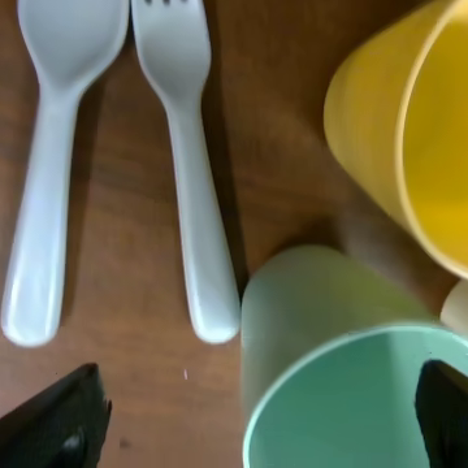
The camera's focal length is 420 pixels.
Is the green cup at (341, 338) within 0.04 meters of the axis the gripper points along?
yes
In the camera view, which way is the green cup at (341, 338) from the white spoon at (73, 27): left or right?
right
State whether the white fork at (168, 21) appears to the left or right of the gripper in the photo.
left
